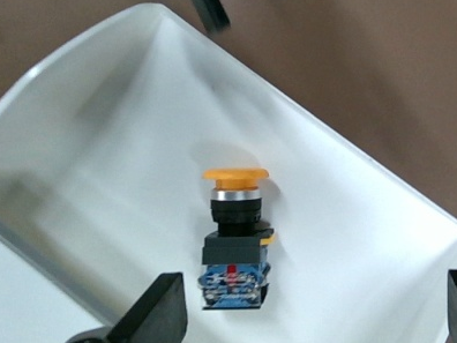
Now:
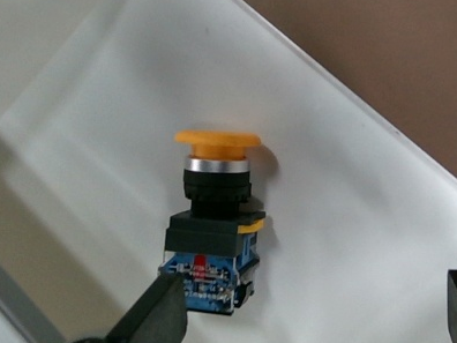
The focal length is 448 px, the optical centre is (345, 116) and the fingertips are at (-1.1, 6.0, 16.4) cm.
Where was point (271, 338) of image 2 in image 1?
[284, 328]
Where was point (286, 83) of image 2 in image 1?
[283, 127]
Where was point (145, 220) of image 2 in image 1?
[170, 245]
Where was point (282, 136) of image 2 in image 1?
[282, 169]
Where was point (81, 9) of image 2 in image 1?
[107, 77]
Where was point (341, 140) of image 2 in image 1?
[328, 168]
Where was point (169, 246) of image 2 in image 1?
[205, 261]
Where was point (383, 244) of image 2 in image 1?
[366, 245]
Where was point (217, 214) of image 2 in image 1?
[239, 232]
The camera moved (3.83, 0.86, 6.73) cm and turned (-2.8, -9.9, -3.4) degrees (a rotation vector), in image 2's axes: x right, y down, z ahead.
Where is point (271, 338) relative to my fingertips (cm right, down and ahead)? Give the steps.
In image 1: (284, 328)
Lens distortion: small
With the camera's turn undone = (284, 328) rotated by (2.8, 9.9, 3.4) degrees = (351, 298)
Shift in x = 351 − 271 = 80 px
Pixels from centre = 351 − 345 = 6 px
Depth = (focal length × move right − pixels from centre × move ahead) / shift = (448 × 3.83 − 6 × 6.73) / 80 = (1715.84 − 40.38) / 80 = 1675.46 / 80 = 20.9 cm
Right of the camera = (x − centre x) × depth / focal length = (271 − 345) × 20.9 / 448 = -3.5 cm
Down from the camera = (y − centre y) × depth / focal length = (338 − 116) × 20.9 / 448 = 10.4 cm
Offset = (right, down, depth) − fingertips = (-3.5, 10.4, 20.9) − (-1.1, 6.0, 16.4) = (-2.4, 4.4, 4.5) cm
Would closing now pinch that exact spot? no
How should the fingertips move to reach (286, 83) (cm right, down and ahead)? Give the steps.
In image 1: (283, 127)
Lens distortion: small
With the camera's turn undone = (283, 127) rotated by (2.8, 9.9, 3.4) degrees = (361, 104)
Shift in x = 361 − 286 = 75 px
Pixels from centre = 361 − 345 = 16 px
Depth = (focal length × move right − pixels from centre × move ahead) / shift = (448 × 3.83 − 16 × 6.73) / 75 = (1715.84 − 107.68) / 75 = 1608.16 / 75 = 21.4 cm
Right of the camera = (x − centre x) × depth / focal length = (286 − 345) × 21.4 / 448 = -2.8 cm
Down from the camera = (y − centre y) × depth / focal length = (83 − 116) × 21.4 / 448 = -1.6 cm
Offset = (right, down, depth) − fingertips = (-2.8, -1.6, 21.4) − (-1.1, 6.0, 16.4) = (-1.7, -7.6, 5.0) cm
Would closing now pinch that exact spot? no
